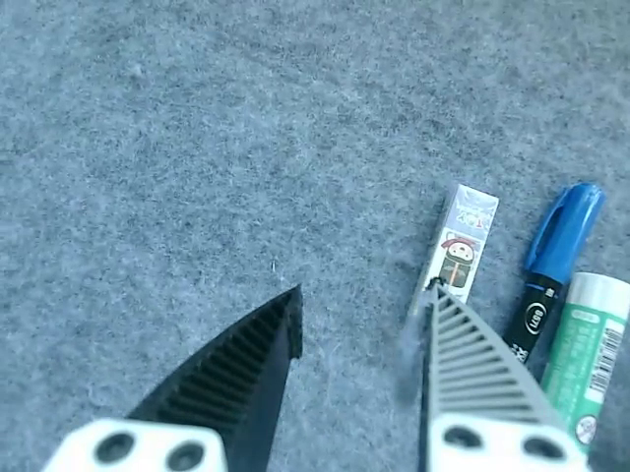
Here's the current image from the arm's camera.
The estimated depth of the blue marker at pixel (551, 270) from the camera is 174 millimetres.
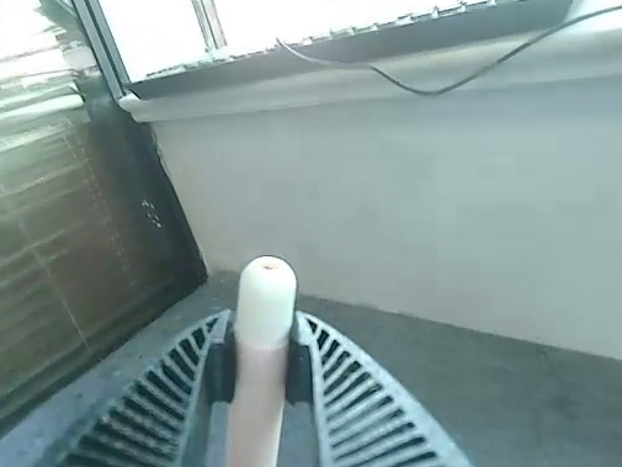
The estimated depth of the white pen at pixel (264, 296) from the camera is 121 millimetres.
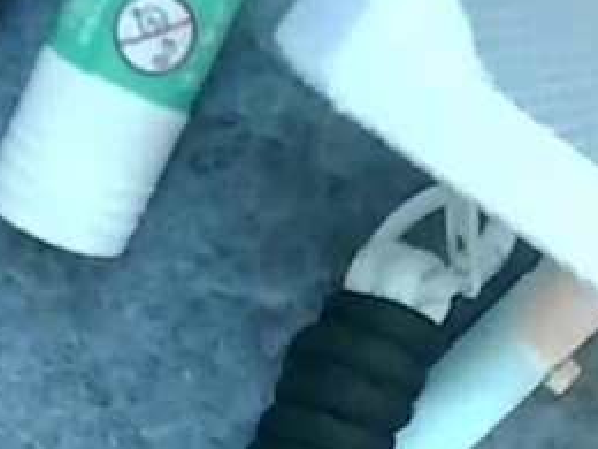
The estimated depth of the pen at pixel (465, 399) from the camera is 141 millimetres.
